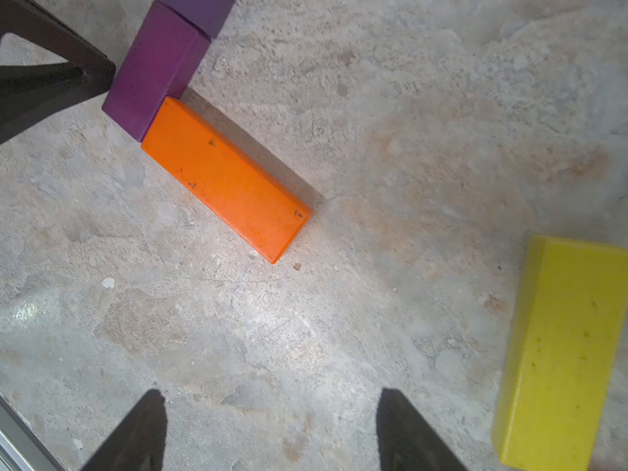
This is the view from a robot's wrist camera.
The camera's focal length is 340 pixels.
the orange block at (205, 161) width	3.1 centimetres
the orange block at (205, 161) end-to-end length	9.1 centimetres
